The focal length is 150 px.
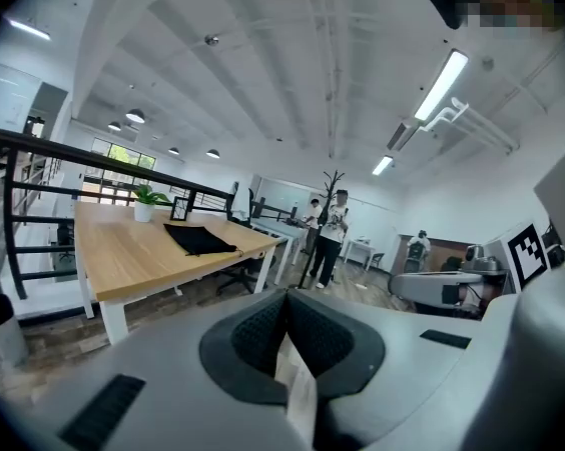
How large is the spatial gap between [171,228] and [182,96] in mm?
5191

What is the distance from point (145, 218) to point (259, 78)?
149.25 inches

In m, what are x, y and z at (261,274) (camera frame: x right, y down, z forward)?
(-0.180, 0.433, 1.296)

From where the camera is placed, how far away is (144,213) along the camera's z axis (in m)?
0.585

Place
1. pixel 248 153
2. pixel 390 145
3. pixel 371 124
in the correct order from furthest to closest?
1. pixel 248 153
2. pixel 371 124
3. pixel 390 145

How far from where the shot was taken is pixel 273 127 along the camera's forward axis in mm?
4600

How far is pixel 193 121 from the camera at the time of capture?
4.467 meters

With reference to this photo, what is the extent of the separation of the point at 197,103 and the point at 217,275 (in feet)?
16.365

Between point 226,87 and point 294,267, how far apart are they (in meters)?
4.602

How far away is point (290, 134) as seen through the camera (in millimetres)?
4768

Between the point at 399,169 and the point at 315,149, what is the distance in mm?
3047

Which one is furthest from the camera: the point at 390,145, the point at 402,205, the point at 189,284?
the point at 402,205

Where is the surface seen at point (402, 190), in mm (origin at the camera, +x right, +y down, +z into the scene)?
(4146, -1167, 4329)

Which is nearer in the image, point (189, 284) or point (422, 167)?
point (189, 284)

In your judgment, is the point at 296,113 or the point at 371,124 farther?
the point at 296,113

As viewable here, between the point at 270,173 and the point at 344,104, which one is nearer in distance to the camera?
the point at 344,104

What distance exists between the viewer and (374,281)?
3.336 m

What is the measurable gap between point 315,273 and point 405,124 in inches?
117.85

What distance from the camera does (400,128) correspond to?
5.770 ft

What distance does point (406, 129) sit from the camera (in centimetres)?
165.4

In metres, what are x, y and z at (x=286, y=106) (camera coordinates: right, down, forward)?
(0.082, -3.005, 3.176)

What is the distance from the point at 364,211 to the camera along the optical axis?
15.616 feet

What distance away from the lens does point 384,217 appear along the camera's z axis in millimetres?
4544
